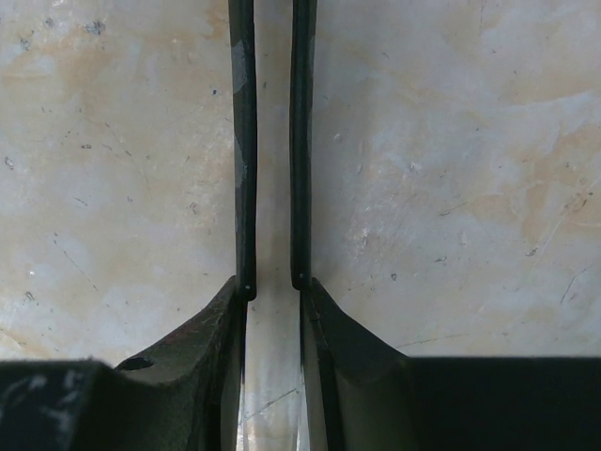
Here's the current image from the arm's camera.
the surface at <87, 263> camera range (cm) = 14.8
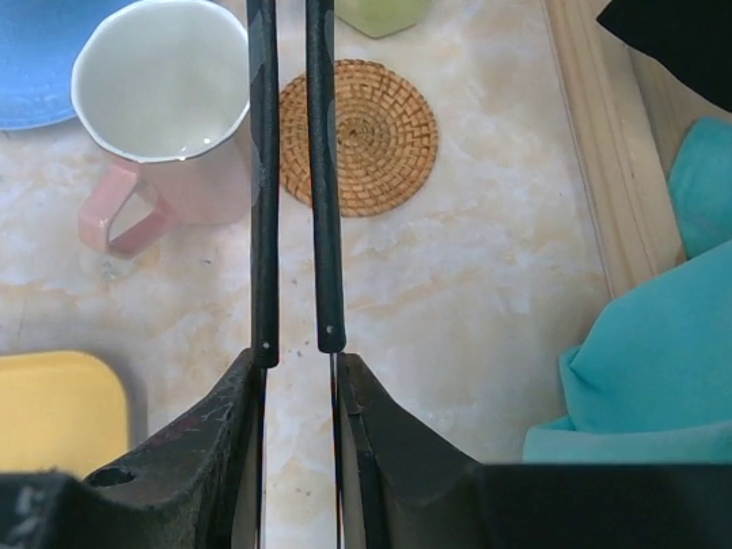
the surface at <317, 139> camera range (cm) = 11.3
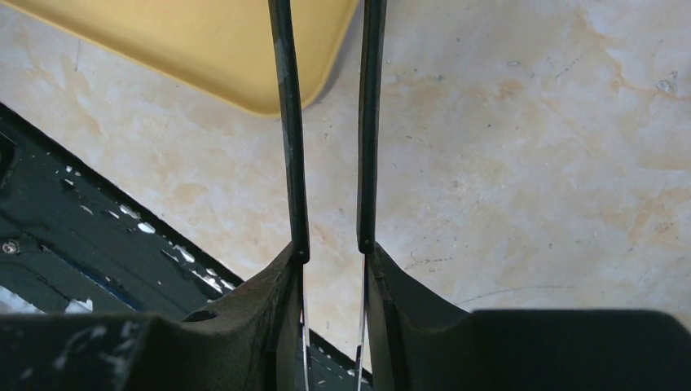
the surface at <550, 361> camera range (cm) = 3.1
